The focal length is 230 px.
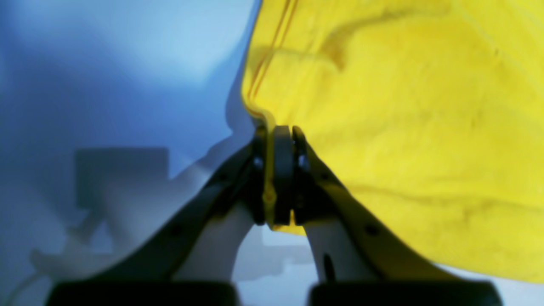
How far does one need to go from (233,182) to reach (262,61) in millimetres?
82

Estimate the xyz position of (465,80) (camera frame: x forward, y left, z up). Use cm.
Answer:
(15.4, -12.7, 5.0)

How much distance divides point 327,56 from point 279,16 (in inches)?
1.46

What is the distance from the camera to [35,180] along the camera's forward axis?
0.134 m

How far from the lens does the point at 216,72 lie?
0.137 meters

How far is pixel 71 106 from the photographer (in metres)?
0.132

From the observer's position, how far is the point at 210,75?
0.448 ft

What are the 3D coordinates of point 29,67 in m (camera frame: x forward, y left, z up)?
(0.126, 0.139, 0.049)

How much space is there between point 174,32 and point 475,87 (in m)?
0.197

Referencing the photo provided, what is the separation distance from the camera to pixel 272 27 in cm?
13.5

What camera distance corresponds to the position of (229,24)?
0.135 m

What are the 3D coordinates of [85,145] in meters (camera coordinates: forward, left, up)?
(0.135, 0.113, 0.006)

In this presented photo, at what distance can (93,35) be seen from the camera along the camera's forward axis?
0.424 ft

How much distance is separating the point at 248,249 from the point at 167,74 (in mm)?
118

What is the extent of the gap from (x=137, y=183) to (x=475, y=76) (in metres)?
0.232

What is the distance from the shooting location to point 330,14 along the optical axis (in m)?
0.139

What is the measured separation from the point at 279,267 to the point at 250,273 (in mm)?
19

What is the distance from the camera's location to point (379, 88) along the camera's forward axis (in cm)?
14.6
